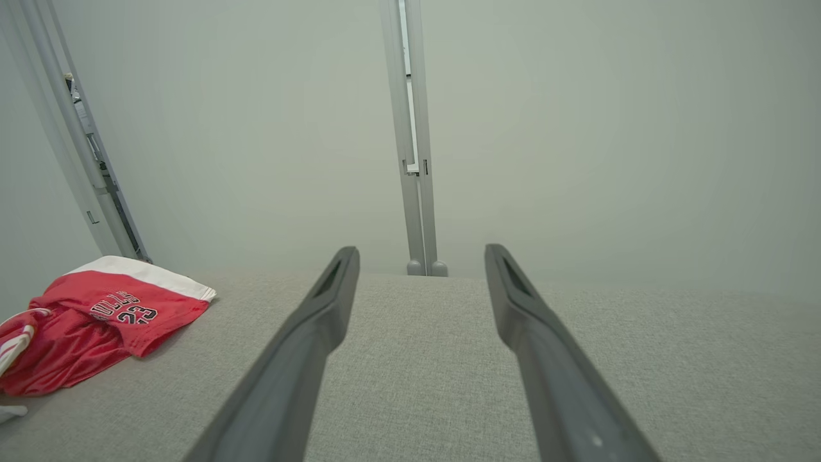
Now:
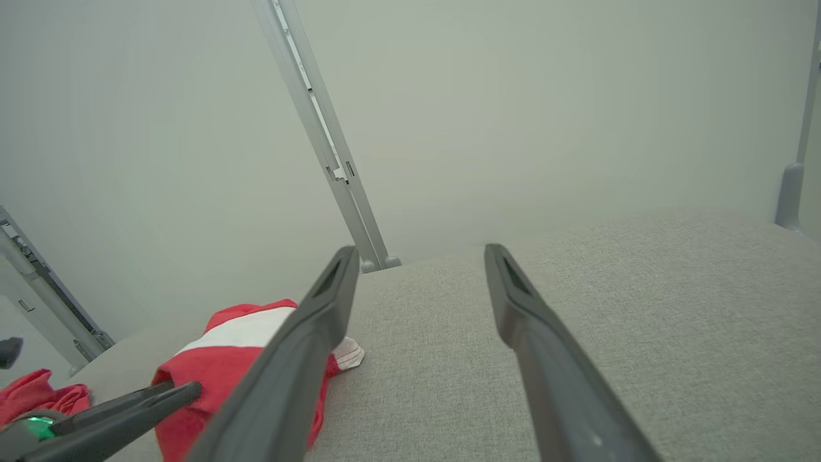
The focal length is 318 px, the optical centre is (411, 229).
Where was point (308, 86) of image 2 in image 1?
[407, 71]
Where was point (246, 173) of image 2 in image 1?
[323, 145]
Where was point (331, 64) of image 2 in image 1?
[437, 59]
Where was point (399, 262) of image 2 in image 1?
[445, 269]
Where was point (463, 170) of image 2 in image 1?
[540, 196]
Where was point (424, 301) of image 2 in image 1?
[494, 326]
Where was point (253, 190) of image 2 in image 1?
[325, 163]
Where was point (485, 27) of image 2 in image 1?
[608, 57]
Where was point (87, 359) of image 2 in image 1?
hidden
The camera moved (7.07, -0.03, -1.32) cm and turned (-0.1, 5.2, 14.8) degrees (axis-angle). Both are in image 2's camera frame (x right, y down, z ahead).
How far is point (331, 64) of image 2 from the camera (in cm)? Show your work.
Same point in image 1: (437, 59)
Lens distortion: small
Without the rotation = (437, 59) rotated by (0.1, -5.2, -14.8) degrees = (364, 60)
Shift in x = 364 - 331 = 33 px
Pixels from centre = 364 - 411 = -47 px
Depth = (focal length * move right - pixels from centre * move ahead) / shift = (318 * 7.07 - (-47) * (-1.32)) / 33 = (2248.26 - 62.04) / 33 = 2186.22 / 33 = 66.2 cm
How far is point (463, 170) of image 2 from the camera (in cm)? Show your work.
Same point in image 1: (540, 196)
Lens distortion: small
Without the rotation = (540, 196) rotated by (0.1, -5.2, -14.8) degrees = (496, 169)
Shift in x = 496 - 463 = 33 px
Pixels from centre = 496 - 411 = 85 px
Depth = (focal length * move right - pixels from centre * move ahead) / shift = (318 * 7.07 - 85 * (-1.32)) / 33 = (2248.26 - (-112.2)) / 33 = 2360.46 / 33 = 71.5 cm
